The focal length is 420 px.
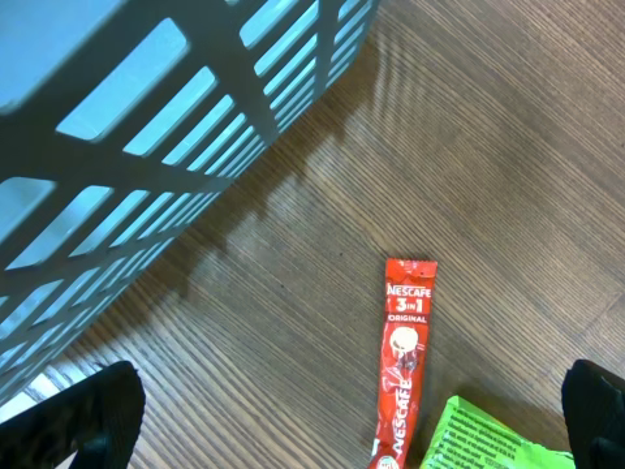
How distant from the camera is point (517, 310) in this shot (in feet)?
0.927

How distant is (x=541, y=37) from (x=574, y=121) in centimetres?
6.4

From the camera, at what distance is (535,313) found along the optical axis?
0.924 ft

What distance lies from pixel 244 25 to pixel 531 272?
0.831 feet

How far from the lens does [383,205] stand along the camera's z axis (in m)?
0.288

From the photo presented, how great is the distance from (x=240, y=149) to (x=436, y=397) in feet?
0.694

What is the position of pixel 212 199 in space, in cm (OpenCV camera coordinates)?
(-6.2, -2.2, 27.6)

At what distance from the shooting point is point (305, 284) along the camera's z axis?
291 mm

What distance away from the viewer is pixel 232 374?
0.295 metres

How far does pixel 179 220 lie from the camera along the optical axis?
0.777 feet

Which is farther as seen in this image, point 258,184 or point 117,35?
point 258,184

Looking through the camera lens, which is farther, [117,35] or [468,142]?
[468,142]

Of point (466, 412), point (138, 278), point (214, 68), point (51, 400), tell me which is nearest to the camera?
point (51, 400)

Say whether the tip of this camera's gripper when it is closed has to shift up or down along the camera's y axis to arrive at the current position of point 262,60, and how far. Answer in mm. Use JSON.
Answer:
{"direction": "up", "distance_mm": 92}

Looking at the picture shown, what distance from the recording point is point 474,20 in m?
0.283

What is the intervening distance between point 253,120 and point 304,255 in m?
0.123

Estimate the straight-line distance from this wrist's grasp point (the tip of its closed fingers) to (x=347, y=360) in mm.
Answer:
203

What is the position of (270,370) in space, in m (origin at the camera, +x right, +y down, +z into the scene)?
(-0.028, 0.093, 0.293)

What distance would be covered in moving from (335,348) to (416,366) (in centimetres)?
5.6

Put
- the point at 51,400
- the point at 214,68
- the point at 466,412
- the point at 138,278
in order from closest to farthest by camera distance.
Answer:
the point at 51,400 < the point at 214,68 < the point at 466,412 < the point at 138,278

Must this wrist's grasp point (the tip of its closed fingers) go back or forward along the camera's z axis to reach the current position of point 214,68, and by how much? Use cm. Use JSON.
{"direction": "forward", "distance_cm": 2.7}

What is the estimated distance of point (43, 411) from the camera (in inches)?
2.93

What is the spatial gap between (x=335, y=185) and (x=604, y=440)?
0.230 m

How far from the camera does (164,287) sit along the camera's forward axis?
0.975 feet

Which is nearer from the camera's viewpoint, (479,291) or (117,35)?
(117,35)

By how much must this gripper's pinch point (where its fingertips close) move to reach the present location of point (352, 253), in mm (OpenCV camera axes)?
(19, -21, 194)

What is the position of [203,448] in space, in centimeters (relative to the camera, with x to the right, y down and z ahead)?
(-7.4, 14.7, 29.7)
